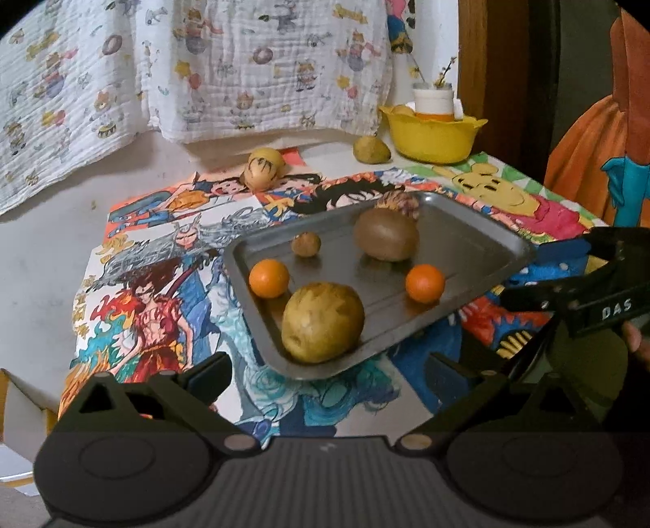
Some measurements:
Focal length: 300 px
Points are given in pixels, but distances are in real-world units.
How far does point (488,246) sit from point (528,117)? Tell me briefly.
The distance of point (528,117) from point (488,246) is about 60.1 cm.
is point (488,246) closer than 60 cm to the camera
yes
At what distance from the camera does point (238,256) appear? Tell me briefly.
Point (238,256) sits 30.4 cm from the camera.
